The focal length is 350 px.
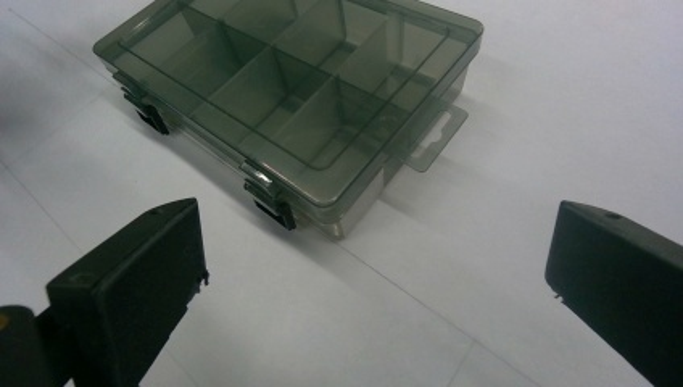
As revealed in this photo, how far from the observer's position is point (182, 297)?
0.082m

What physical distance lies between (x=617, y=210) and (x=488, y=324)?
0.293ft

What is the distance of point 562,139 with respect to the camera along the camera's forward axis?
7.74 inches

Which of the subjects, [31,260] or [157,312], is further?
[31,260]

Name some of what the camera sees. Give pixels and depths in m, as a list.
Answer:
- box (290, 97): 0.234 m

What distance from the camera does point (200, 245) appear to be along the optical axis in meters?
0.090

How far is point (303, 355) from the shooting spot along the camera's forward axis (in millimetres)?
161

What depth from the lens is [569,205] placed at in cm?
8.5

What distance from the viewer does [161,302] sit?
0.241ft

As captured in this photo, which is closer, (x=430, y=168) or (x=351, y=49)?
(x=430, y=168)

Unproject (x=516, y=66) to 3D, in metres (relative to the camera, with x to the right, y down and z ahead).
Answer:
(0.114, -0.082, 0.226)

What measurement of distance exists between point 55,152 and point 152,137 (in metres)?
0.072

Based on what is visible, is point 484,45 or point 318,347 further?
point 484,45

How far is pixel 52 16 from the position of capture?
1.075 feet

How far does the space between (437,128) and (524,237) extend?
0.229 feet

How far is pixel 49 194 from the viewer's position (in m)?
0.227

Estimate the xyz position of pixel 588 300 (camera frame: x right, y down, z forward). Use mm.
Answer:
(57, 25, 80)

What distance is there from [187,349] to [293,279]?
0.060 metres
